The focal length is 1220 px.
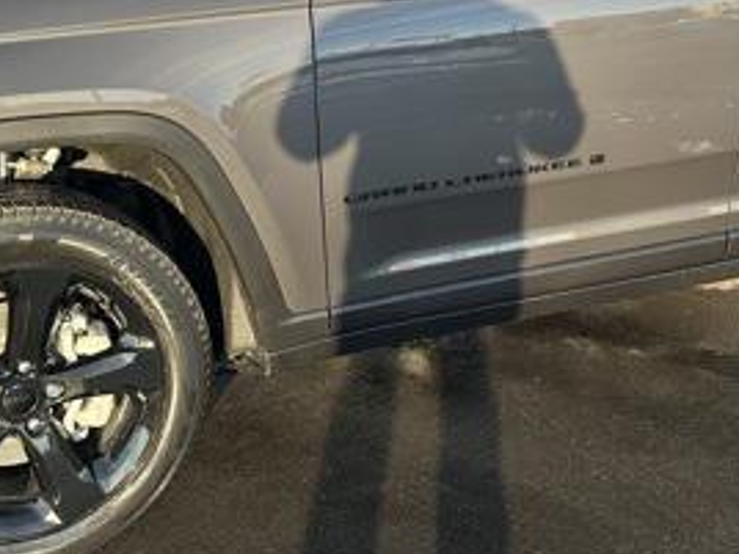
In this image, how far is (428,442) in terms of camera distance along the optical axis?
341 centimetres

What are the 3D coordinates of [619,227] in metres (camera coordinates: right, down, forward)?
(0.66, -0.13, 3.24)

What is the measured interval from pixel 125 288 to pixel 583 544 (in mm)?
1225

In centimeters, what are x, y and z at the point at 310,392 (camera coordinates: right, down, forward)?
(-18, 34, 371)

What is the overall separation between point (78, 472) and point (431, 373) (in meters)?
1.33

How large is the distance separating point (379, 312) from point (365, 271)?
0.12 m

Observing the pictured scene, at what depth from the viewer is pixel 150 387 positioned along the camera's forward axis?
283 cm

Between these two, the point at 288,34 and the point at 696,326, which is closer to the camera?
the point at 288,34

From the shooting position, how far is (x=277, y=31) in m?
2.67

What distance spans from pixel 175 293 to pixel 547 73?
1.03 m

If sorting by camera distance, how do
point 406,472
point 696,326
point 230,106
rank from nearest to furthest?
point 230,106, point 406,472, point 696,326

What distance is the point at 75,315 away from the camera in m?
2.83

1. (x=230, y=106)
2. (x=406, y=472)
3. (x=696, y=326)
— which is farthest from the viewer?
(x=696, y=326)

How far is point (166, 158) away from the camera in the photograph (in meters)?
2.66

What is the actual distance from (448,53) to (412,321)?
0.68 m

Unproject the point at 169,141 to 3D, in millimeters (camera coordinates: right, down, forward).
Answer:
(-433, -293, 2630)

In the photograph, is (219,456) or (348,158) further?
(219,456)

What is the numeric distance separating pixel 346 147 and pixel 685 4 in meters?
1.00

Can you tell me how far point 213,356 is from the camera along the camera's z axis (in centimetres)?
305

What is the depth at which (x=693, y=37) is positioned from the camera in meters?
3.11

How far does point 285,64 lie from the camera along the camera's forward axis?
8.79ft

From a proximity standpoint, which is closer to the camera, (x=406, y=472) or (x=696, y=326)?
(x=406, y=472)

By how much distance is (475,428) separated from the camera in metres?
3.49
